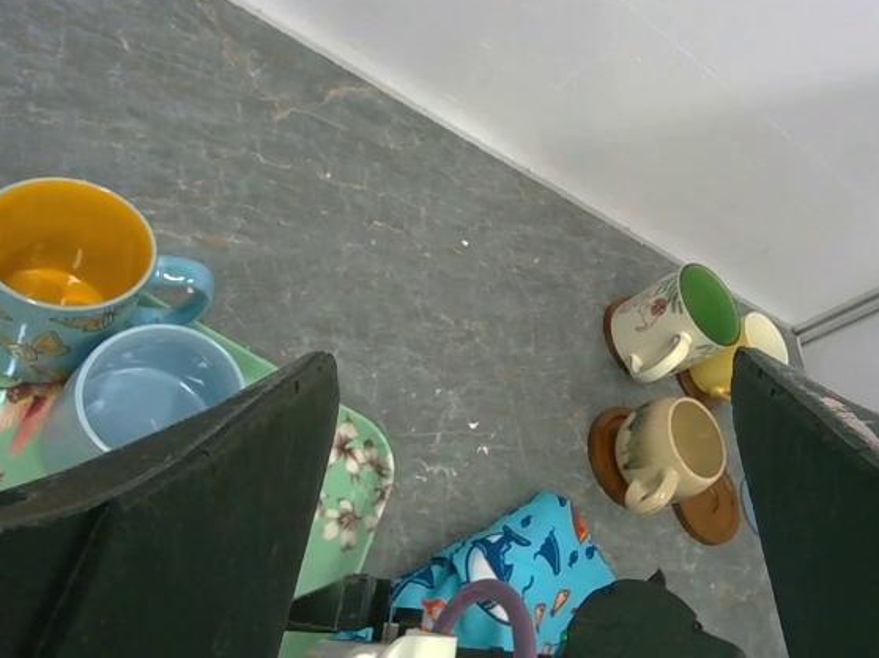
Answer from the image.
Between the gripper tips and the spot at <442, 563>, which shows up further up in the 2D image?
The gripper tips
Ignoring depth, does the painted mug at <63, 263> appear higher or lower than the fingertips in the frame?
Higher
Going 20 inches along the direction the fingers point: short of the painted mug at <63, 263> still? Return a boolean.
False
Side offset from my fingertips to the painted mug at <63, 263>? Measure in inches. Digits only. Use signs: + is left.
11.9
